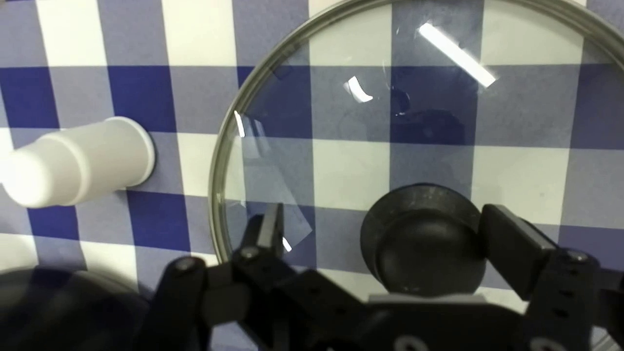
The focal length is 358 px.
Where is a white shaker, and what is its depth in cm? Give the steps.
Pixel: (83, 163)
Edge pixels: (66, 129), (88, 200)
Size in pixels = √((88 − 66)² + (200 − 129)²) = 74 px
Real size ≈ 4.0 cm
Distance from the camera = focal length × real size / size in pixels = 358 × 4.0 / 74 = 19.4 cm
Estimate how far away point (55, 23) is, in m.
0.229
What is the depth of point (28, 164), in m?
0.171
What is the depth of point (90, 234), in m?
0.263
